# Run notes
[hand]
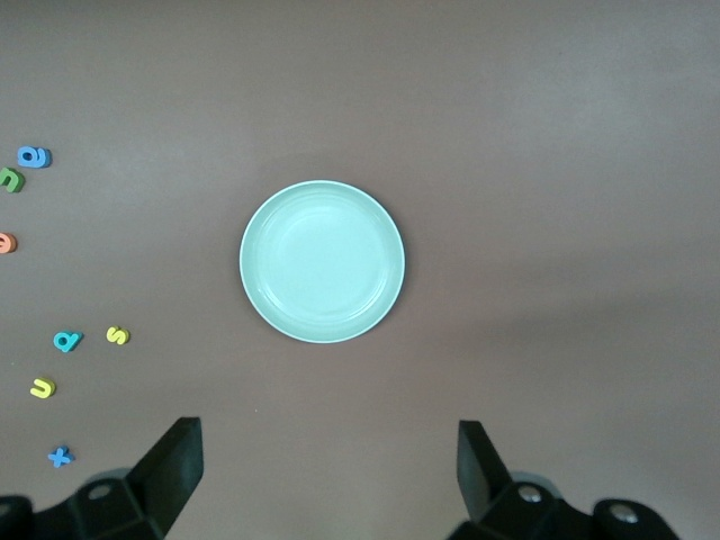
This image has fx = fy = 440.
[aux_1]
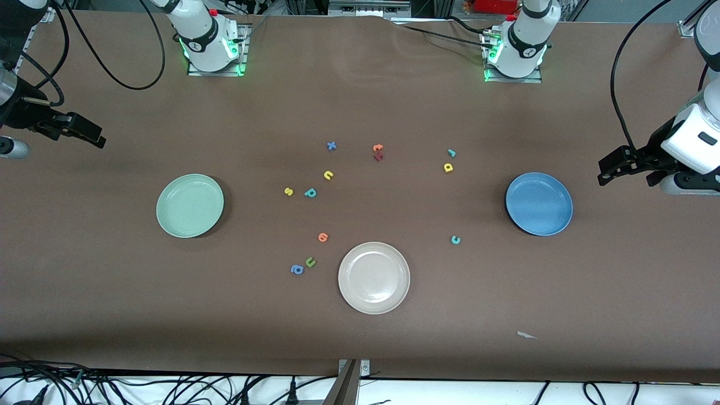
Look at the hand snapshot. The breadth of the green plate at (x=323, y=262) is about 20.1 centimeters.
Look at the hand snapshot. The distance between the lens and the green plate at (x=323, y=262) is 54.6 centimeters.
